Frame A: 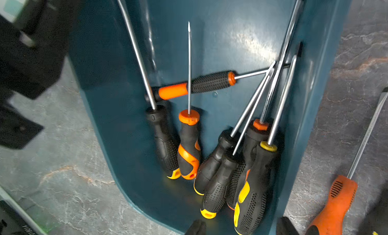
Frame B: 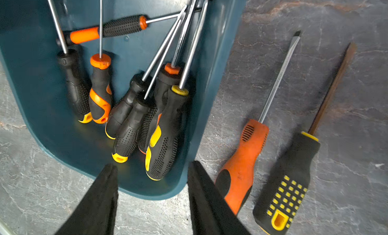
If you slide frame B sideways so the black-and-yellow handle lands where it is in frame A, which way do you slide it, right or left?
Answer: right
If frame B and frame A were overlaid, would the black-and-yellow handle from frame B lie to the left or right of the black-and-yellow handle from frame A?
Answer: left
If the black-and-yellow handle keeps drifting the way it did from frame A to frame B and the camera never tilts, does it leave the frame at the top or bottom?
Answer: top
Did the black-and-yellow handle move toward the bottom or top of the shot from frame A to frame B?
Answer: top
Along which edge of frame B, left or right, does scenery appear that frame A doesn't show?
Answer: right
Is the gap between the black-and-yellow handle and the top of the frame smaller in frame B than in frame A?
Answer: yes
